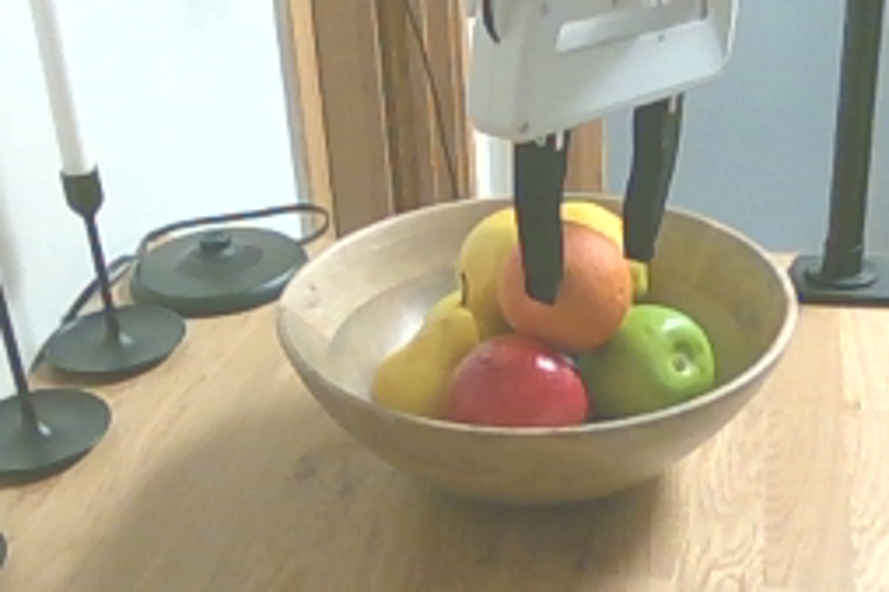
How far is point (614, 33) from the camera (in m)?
0.706
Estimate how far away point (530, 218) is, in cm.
73.2
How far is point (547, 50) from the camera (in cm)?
66.4
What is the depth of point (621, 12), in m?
0.706
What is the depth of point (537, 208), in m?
0.725
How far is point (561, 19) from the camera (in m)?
0.669
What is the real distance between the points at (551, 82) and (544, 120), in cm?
1.9
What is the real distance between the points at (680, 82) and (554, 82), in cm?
11.9
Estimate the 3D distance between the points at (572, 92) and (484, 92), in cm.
5.0
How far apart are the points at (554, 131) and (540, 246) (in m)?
0.066
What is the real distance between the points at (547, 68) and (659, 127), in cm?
12.8
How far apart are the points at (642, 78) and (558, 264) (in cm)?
10.7
